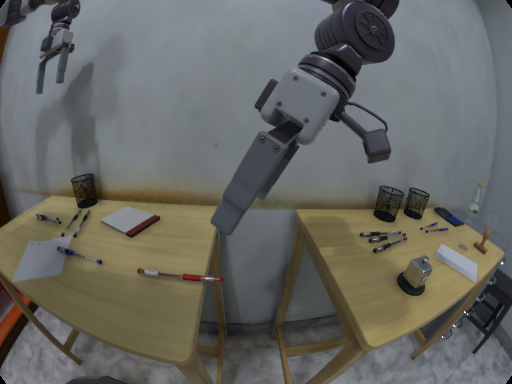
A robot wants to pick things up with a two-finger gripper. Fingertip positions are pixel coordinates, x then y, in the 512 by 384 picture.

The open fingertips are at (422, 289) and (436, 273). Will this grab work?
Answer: No

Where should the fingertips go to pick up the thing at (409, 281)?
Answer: [[401, 267], [434, 276]]

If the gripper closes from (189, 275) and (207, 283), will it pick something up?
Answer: No

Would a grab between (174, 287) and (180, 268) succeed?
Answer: Yes

